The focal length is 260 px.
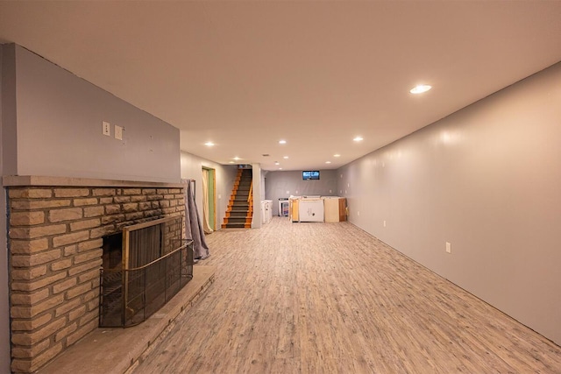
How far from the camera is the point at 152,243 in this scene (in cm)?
279

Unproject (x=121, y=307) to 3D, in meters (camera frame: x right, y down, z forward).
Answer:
(-1.38, 1.05, 2.28)

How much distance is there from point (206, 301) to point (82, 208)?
1.69 metres

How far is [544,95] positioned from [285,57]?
2168 millimetres

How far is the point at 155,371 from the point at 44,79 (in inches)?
87.0

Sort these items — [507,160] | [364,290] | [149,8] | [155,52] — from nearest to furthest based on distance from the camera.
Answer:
[149,8] < [155,52] < [507,160] < [364,290]

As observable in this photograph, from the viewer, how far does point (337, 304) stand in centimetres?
294

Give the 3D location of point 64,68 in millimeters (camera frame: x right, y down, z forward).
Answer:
(-1615, -884, 1960)

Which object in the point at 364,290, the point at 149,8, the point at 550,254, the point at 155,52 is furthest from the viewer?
the point at 364,290

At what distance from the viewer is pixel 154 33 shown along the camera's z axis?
1.54m

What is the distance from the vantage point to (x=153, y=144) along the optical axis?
10.5 ft

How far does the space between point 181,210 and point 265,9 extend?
3040 mm

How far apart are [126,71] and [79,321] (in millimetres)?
1947

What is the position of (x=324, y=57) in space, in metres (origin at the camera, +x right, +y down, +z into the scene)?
(0.31, -0.91, 1.84)

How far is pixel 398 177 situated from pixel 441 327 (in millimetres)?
3239

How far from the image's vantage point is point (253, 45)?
169 centimetres

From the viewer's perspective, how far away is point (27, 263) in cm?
162

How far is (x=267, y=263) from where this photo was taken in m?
4.62

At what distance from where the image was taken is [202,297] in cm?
317

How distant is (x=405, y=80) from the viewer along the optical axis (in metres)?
2.26

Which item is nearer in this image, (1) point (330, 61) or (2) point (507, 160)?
(1) point (330, 61)

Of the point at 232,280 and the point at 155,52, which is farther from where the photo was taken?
the point at 232,280

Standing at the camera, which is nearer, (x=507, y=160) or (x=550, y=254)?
(x=550, y=254)
